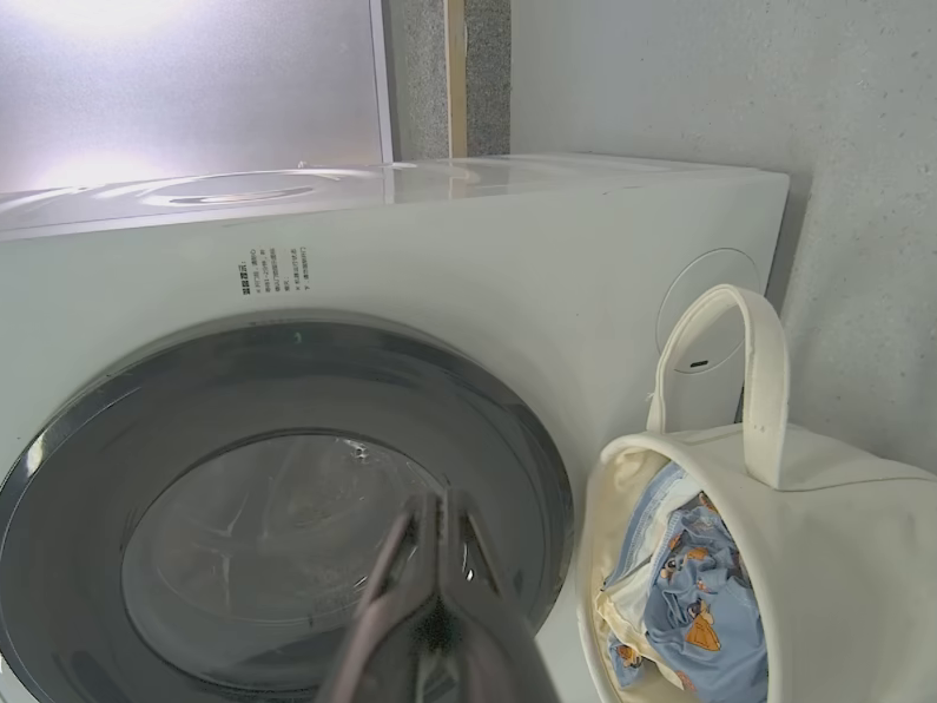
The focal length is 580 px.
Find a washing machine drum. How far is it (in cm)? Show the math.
Location: (205, 491)
Opposite edges: (14, 671), (516, 396)
Span in the image = sqrt((516 - 14)^2 + (671 - 396)^2) = 572 px
Actual span: about 45.2 cm
Depth = focal length * actual span / span in the image = 580 * 45.2 / 572 = 45.8 cm
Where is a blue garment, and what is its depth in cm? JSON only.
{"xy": [704, 623], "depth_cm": 41.7}
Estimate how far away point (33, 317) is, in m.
0.367
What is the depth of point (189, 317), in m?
0.393
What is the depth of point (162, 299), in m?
0.383
